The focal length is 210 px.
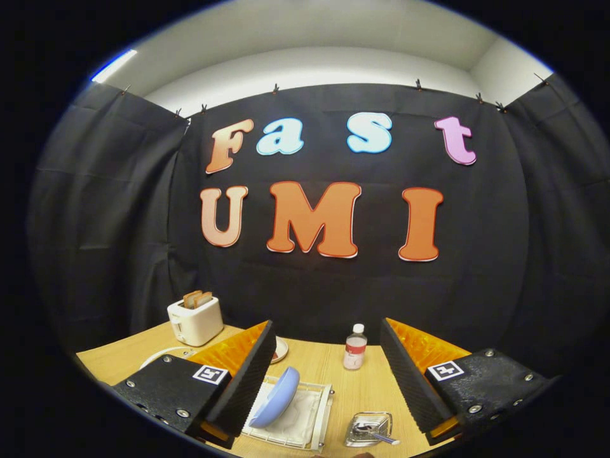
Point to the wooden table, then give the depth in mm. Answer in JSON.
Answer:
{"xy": [319, 362], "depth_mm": 506}

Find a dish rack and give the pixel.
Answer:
[319,413]

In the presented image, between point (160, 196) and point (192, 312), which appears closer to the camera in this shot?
point (192, 312)

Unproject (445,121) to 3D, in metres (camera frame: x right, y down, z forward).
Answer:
(0.560, -0.526, 0.605)

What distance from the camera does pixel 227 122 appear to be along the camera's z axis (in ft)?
2.949

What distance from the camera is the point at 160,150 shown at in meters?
0.846

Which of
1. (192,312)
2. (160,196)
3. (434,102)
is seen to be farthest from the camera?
(160,196)

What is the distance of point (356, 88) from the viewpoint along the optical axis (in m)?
0.716

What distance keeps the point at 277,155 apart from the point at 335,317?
0.749 meters

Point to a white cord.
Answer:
(154, 356)

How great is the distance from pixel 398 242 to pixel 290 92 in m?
0.924

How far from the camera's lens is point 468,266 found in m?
0.558

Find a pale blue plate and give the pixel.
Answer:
(276, 397)

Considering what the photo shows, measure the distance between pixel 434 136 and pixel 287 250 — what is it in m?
0.764

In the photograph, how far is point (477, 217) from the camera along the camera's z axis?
1.833 ft

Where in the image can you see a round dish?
(279,349)

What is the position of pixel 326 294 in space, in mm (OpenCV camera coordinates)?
(74, 267, 701)

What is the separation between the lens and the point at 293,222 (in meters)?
0.750

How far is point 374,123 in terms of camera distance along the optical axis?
0.689 metres

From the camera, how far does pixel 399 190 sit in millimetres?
647

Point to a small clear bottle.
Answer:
(356, 347)

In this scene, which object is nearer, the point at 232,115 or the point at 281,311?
the point at 281,311

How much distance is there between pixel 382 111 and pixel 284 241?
2.354 feet
